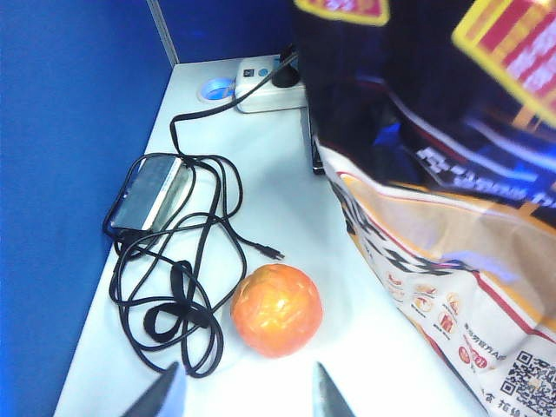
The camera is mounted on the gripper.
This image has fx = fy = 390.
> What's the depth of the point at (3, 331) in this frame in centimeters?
Roughly 29.2 cm from the viewpoint.
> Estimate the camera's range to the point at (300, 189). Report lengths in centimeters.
About 46.5 cm from the camera.
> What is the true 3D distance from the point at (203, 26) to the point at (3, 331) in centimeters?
Straight line: 51.6 cm.
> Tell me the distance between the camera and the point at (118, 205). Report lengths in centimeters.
Around 44.6 cm.
